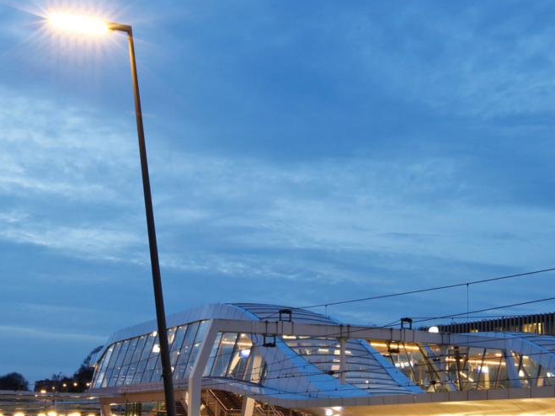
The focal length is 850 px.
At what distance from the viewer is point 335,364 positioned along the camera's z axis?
51.6 m

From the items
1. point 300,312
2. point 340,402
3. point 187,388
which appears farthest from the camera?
point 300,312

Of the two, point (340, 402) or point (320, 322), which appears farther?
point (320, 322)

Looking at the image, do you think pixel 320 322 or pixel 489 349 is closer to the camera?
pixel 320 322

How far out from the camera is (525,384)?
66.6 metres

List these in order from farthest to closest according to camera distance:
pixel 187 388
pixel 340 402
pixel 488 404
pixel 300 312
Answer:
pixel 300 312 → pixel 187 388 → pixel 340 402 → pixel 488 404

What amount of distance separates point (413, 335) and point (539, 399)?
30.9 m

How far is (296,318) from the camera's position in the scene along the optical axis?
5637cm

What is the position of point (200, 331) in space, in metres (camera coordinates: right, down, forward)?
(-4.84, 7.81, 53.26)

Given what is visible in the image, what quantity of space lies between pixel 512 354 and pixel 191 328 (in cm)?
2659

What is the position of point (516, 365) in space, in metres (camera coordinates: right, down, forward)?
(18.95, 12.49, 67.41)

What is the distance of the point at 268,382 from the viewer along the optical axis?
5136cm

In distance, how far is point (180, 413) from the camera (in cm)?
5886

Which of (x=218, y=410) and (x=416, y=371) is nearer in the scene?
(x=218, y=410)

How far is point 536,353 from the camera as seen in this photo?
2582 inches

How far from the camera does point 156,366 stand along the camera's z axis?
184 ft

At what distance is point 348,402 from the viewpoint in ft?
120

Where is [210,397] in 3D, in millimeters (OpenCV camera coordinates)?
(-4277, 12170, 54006)

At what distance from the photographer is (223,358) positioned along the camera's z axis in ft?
181

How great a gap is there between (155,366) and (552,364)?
31.6 m

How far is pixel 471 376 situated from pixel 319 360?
21.4 metres

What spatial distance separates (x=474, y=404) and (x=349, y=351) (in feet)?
86.8

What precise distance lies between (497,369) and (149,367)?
92.5ft
